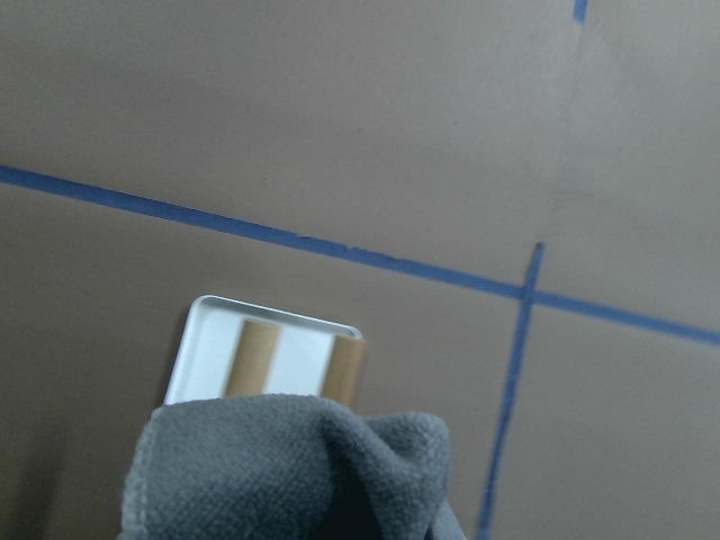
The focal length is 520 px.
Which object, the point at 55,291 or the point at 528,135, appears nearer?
the point at 55,291

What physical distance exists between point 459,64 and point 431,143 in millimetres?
61

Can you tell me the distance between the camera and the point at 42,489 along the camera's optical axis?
30.1 cm

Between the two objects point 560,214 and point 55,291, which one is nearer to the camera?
point 55,291

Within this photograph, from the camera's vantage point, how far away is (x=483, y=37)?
14.63 inches

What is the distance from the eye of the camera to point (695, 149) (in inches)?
16.11

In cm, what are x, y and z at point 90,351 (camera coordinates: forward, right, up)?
(30.9, -16.0, -4.6)

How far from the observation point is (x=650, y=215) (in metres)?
0.398

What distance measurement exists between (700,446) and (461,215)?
10.30 inches

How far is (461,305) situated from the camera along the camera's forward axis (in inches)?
14.25

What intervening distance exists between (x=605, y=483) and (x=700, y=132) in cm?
28.1

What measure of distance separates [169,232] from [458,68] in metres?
0.225

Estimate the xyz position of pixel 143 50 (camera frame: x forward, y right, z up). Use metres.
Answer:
(0.322, -0.134, 0.137)

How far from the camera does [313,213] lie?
34.2 centimetres

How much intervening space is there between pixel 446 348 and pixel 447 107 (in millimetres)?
167

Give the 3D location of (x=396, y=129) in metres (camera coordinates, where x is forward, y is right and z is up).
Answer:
(0.355, 0.024, 0.097)

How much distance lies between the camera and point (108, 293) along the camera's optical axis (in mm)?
313

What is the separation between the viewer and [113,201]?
315 millimetres

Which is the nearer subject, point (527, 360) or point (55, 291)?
point (55, 291)

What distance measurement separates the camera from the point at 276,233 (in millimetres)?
336

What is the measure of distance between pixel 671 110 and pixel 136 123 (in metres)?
0.389
